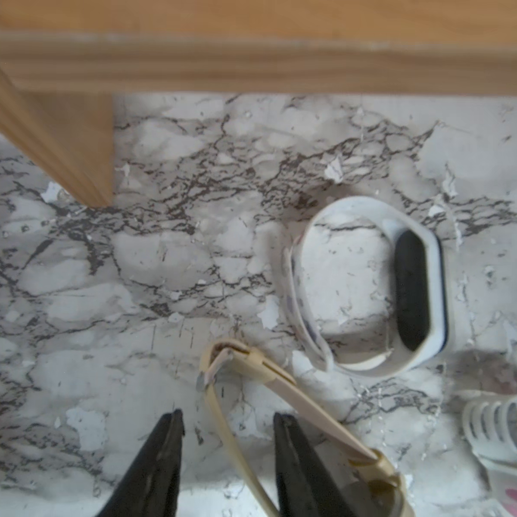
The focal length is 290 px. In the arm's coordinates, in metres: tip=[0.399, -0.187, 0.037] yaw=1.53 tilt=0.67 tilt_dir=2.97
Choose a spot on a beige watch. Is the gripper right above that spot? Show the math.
Beige watch: pixel (256, 371)
Going straight down, the gripper lands at: (220, 408)
Gap right in the picture ~ 0.014 m
Gap up in the picture ~ 0.014 m
Picture right, in the arm's axes = (cos(yaw), sin(yaw)) = (cos(1.53), sin(1.53)) = (0.041, 0.999)
Picture up, in the arm's axes = (-sin(yaw), cos(yaw)) = (-0.999, 0.041)
Move = gap right * picture right + gap up * picture up = 0.014 * (0.041, 0.999) + 0.014 * (-0.999, 0.041) = (-0.013, 0.015) m
Target = tip + move = (0.399, -0.187) + (-0.013, 0.015) = (0.386, -0.172) m
Length of the move = sqrt((-0.013)**2 + 0.015**2) = 0.01985 m
Lined up (within 0.02 m)? 0.01985 < 0.02, so yes
